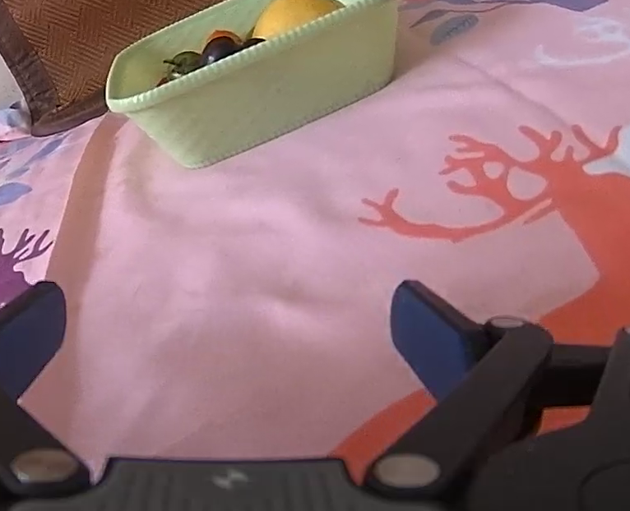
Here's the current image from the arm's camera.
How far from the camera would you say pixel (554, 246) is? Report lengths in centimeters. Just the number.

19.3

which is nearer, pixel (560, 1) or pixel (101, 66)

pixel (560, 1)

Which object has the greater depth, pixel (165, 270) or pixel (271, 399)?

pixel (165, 270)

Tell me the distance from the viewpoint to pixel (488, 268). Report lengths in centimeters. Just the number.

19.7

